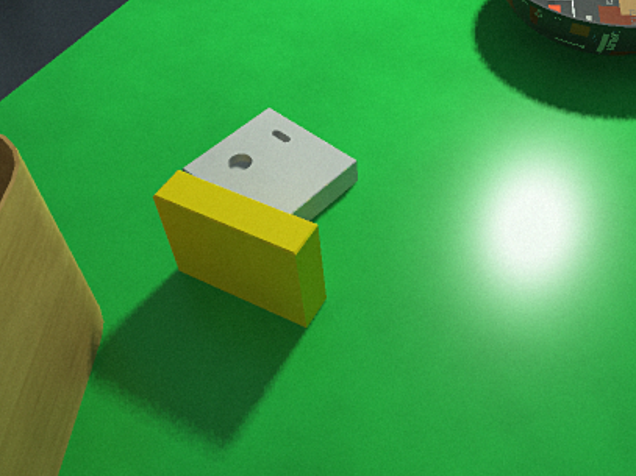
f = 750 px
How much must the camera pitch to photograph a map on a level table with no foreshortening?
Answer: 39 deg
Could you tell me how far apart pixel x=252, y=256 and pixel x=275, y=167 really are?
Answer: 7.7 cm
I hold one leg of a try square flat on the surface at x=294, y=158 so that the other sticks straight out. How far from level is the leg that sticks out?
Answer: 90 deg
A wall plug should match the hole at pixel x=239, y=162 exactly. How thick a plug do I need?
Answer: 1.2 cm
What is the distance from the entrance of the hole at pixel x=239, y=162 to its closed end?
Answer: 0.6 cm
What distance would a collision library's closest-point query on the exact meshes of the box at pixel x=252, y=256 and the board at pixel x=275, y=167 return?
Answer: 1.3 cm
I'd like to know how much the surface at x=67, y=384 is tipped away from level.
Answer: 90 deg
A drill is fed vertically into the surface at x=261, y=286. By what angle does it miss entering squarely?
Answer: 90 deg
